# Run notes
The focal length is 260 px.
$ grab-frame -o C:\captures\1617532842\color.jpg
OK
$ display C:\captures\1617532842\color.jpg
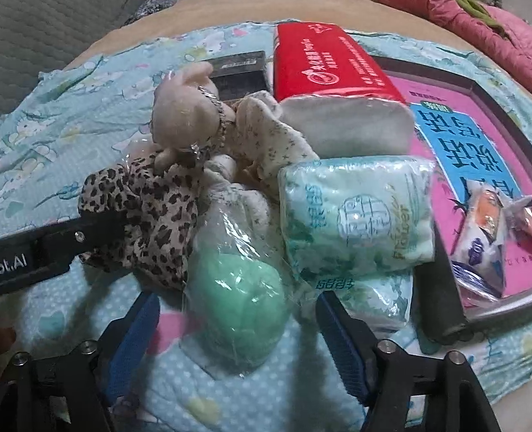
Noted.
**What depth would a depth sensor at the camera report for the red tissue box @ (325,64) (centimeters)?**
13.3 centimetres

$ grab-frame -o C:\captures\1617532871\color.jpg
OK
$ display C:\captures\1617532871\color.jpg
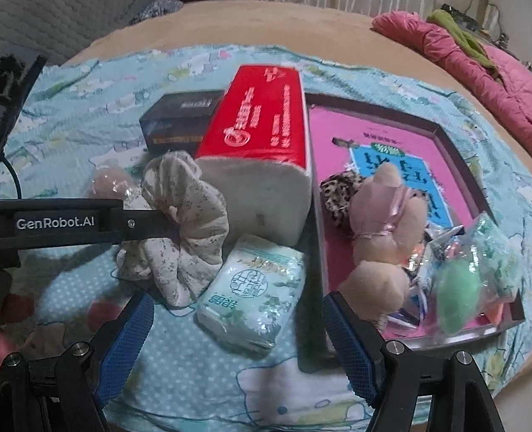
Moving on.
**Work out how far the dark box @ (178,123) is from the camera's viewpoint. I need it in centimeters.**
22.5 centimetres

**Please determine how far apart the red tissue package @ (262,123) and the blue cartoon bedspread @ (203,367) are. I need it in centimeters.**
17.3 centimetres

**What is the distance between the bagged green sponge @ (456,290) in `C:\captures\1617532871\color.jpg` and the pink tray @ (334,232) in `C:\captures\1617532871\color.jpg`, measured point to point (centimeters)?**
11.5 centimetres

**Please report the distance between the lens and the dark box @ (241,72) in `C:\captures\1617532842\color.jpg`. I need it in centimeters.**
18.0 centimetres

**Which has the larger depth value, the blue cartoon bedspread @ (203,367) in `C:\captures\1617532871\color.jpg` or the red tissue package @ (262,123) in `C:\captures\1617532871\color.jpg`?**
The red tissue package

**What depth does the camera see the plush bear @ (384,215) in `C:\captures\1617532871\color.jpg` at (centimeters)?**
14.9 centimetres

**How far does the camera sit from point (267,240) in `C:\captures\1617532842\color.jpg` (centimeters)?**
11.7 centimetres

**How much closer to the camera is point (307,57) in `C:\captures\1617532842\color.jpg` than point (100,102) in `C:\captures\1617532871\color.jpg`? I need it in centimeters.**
22.3 centimetres

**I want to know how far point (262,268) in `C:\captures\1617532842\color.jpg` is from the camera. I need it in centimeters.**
11.0 centimetres

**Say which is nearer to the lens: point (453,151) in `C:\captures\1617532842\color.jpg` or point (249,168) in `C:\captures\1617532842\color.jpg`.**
Point (249,168) in `C:\captures\1617532842\color.jpg`

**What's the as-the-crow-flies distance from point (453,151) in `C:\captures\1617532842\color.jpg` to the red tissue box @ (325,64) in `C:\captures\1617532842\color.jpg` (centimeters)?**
16.4 centimetres

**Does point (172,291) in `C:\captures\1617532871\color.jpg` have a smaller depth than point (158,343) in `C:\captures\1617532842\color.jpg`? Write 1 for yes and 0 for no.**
0

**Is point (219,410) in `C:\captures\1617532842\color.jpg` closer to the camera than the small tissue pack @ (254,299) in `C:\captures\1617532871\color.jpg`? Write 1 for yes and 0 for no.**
1

